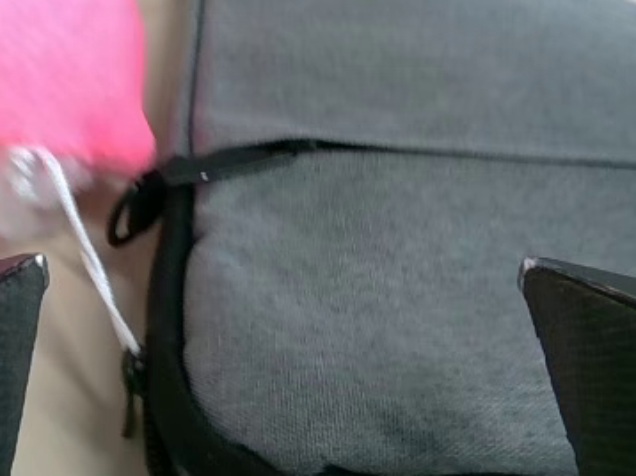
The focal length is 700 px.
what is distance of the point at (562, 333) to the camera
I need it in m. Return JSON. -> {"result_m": 0.096}
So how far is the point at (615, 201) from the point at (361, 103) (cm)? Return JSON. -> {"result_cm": 6.9}
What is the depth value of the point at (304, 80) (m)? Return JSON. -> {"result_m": 0.200}
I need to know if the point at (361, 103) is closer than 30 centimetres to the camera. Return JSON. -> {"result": true}
